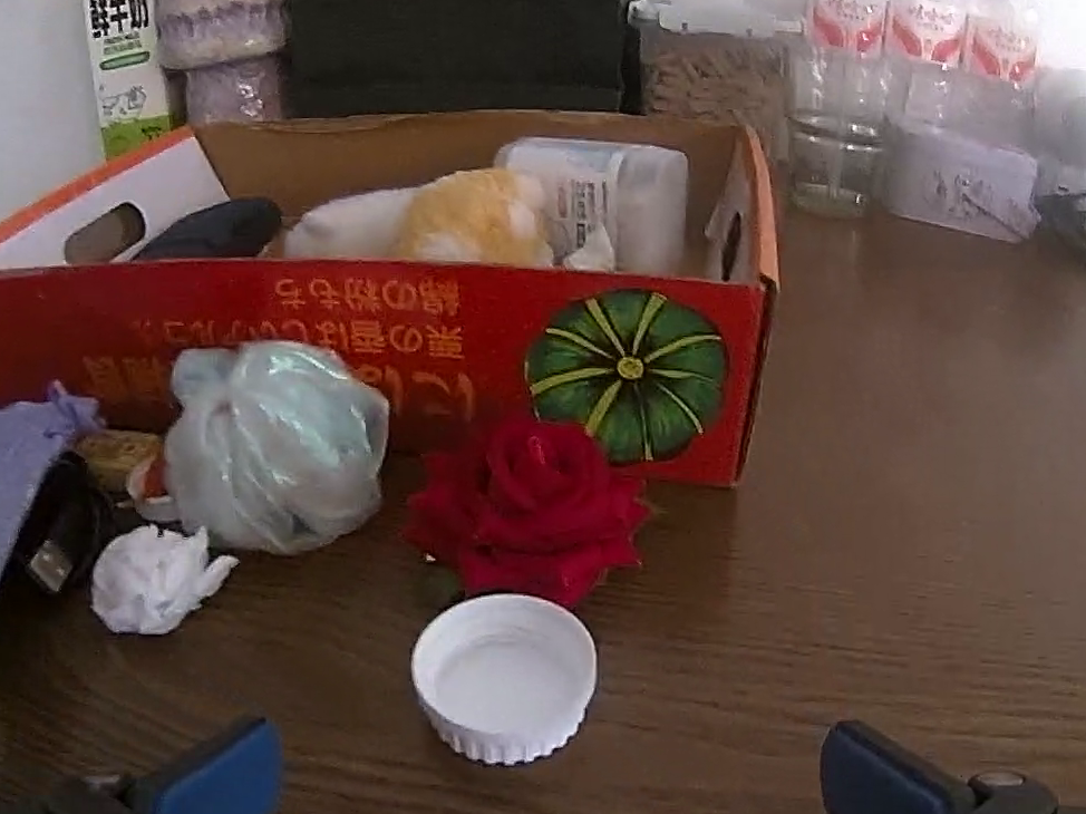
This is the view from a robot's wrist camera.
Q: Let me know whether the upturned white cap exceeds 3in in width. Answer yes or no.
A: no
